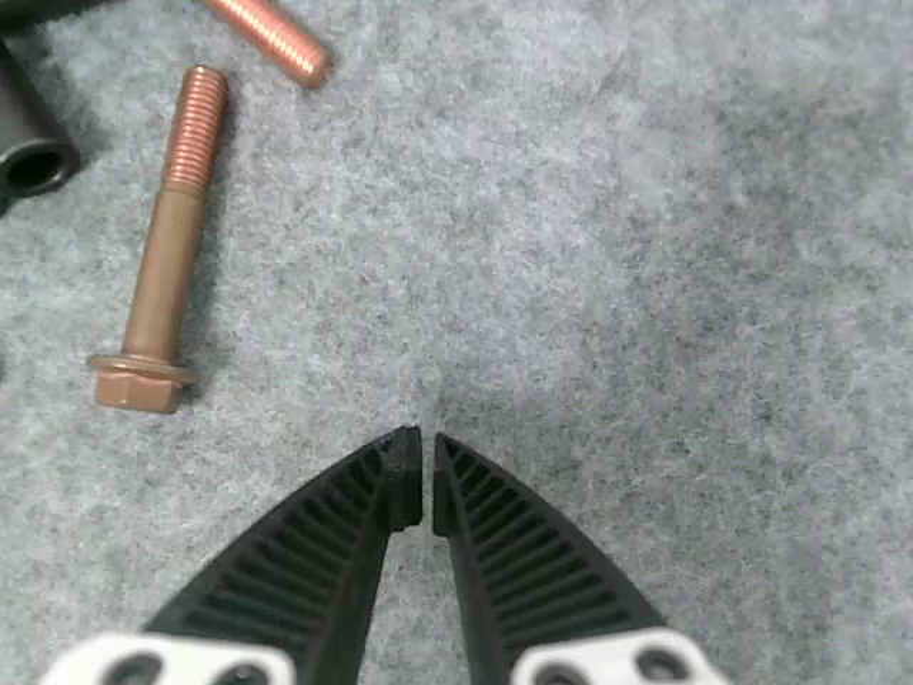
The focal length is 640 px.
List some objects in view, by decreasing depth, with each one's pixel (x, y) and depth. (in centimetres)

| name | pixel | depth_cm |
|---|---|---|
| copper flange bolt | [296, 50] | 13.9 |
| black metal tube | [37, 156] | 13.8 |
| copper flange bolt | [146, 376] | 12.5 |

